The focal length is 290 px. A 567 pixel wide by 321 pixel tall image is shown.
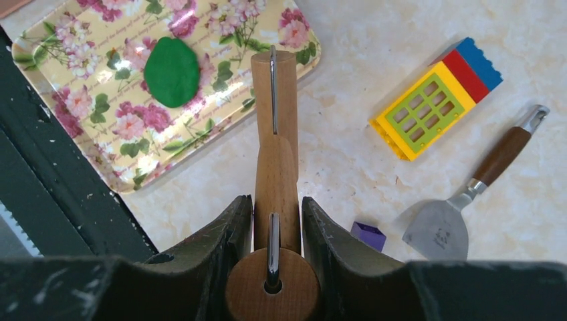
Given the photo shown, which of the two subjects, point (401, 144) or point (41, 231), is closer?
point (401, 144)

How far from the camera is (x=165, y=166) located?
0.341 metres

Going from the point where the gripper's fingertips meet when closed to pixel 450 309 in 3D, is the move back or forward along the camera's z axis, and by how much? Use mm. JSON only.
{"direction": "back", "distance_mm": 118}

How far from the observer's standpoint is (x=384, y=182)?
1.176ft

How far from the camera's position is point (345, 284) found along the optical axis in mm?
32

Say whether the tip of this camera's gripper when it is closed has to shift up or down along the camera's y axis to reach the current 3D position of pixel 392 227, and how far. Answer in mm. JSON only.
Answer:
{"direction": "down", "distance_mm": 62}

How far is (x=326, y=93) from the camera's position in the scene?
1.131 ft

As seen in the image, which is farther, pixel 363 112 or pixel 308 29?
pixel 363 112

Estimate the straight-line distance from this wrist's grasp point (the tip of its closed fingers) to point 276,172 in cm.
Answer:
1.6

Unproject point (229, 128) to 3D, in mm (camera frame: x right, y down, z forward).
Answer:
(-64, -41, 346)

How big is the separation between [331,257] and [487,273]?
46 millimetres

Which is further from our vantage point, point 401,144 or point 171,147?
point 171,147

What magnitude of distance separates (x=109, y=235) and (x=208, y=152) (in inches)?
6.40

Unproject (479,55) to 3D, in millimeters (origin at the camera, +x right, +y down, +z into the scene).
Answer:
(215, -117, 314)

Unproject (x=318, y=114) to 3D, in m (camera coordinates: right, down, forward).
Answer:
(0.042, -0.057, 0.348)

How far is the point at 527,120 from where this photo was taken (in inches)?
13.26

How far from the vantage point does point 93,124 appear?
34.2 cm

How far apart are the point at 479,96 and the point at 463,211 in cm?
14.4

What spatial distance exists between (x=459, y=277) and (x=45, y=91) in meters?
0.427

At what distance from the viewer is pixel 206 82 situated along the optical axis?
13.27 inches

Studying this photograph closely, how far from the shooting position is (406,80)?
346 mm

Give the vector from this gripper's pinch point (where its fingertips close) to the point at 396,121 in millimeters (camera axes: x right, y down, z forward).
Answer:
(128, -66, 169)

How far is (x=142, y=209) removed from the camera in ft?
1.167

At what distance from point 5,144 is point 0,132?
0.015 metres

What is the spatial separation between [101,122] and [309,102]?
24.9 cm
